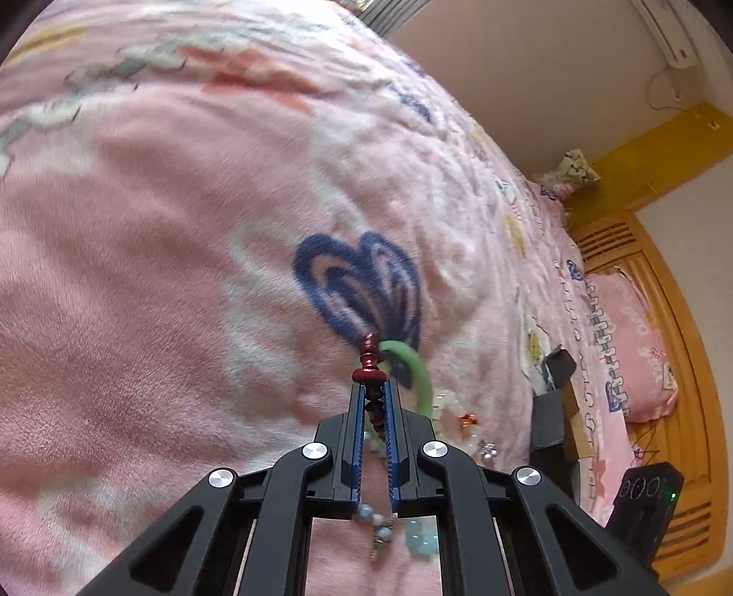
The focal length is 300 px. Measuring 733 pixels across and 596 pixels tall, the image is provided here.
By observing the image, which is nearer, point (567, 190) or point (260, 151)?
point (260, 151)

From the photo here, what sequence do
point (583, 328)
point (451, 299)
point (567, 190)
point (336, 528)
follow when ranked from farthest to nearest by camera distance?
1. point (567, 190)
2. point (583, 328)
3. point (451, 299)
4. point (336, 528)

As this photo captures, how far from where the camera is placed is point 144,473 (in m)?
0.082

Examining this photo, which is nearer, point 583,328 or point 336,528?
point 336,528

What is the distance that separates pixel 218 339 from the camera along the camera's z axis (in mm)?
131

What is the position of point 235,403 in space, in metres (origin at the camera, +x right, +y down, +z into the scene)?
(-0.061, 0.048, 0.125)

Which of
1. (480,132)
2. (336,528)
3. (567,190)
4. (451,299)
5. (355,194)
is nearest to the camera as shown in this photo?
(336,528)

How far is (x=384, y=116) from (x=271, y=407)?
444 mm

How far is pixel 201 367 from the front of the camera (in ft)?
0.395

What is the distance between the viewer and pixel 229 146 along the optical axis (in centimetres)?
17.4

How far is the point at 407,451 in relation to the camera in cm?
7.8

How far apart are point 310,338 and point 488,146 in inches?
43.83

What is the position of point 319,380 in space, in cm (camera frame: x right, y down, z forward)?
(-2.6, 4.5, 16.1)

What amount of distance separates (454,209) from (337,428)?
0.375 meters

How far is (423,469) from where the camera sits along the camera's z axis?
0.071 metres

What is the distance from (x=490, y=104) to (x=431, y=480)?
76.95 inches

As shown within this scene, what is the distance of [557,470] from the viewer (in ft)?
0.782

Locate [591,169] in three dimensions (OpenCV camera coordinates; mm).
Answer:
(1420, -859, 1395)

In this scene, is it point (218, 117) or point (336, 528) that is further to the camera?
point (218, 117)

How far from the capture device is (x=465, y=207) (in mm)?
428

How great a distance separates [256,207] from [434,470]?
16.9 cm

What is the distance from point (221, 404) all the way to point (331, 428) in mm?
64

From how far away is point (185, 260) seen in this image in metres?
0.132
